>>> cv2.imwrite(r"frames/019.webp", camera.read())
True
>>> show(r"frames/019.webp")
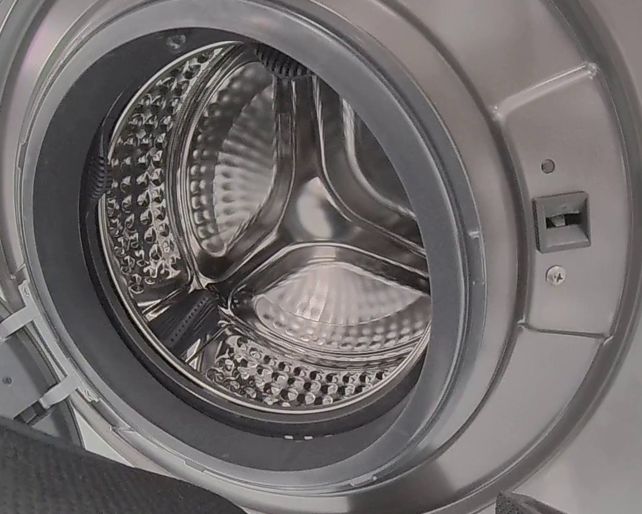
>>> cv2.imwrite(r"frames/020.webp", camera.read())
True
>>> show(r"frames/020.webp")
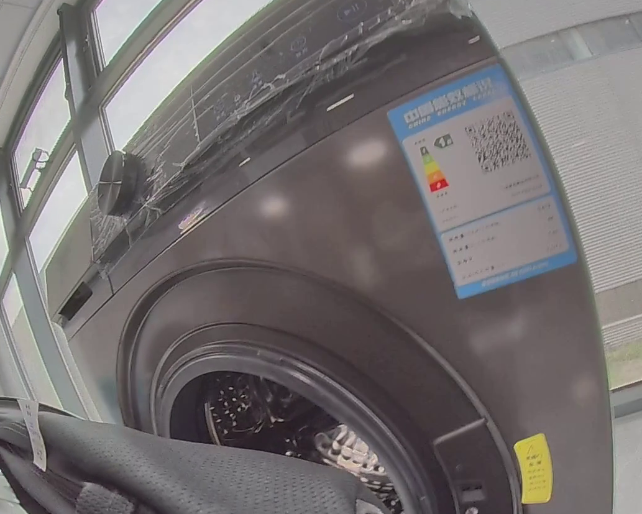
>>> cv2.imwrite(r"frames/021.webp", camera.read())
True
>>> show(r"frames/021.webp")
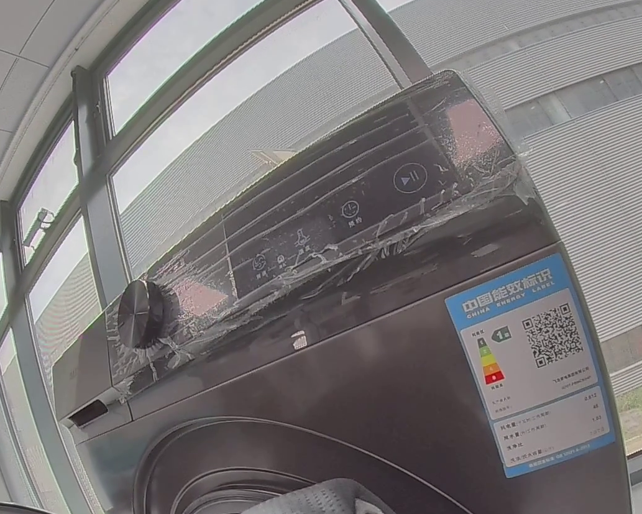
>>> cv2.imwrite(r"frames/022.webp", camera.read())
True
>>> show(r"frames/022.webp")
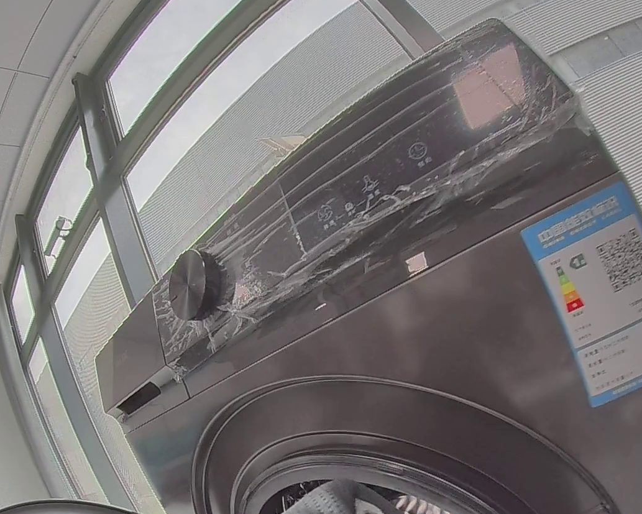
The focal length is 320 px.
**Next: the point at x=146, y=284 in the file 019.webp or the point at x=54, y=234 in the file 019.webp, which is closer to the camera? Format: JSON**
{"answer": "point at x=54, y=234 in the file 019.webp"}

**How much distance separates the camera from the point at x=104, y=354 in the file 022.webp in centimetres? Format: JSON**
{"answer_cm": 38}

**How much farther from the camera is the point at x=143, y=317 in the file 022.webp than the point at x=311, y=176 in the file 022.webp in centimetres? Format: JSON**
{"answer_cm": 10}

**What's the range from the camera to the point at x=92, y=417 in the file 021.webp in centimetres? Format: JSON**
{"answer_cm": 31}

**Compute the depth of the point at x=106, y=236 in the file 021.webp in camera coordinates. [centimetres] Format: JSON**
{"answer_cm": 147}

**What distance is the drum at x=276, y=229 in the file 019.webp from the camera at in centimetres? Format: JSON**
{"answer_cm": 46}

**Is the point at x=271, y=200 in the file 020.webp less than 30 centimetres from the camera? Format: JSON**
{"answer": true}

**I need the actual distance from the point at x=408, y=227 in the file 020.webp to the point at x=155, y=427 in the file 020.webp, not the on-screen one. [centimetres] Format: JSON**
{"answer_cm": 37}

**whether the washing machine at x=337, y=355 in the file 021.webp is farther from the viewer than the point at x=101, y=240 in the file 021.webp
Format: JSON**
{"answer": false}

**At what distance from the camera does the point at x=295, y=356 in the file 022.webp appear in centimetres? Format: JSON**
{"answer_cm": 23}

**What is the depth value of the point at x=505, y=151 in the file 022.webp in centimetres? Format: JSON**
{"answer_cm": 16}

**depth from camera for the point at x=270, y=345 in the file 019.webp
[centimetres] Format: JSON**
{"answer_cm": 51}

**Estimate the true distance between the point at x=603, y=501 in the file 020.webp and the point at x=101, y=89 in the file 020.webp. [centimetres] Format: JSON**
{"answer_cm": 218}

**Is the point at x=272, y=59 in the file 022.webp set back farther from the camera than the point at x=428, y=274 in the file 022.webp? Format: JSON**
{"answer": true}

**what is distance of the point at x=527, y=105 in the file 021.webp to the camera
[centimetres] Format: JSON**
{"answer_cm": 84}

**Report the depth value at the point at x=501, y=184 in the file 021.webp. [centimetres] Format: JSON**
{"answer_cm": 15}

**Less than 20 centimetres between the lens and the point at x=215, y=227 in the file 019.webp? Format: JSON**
{"answer": false}

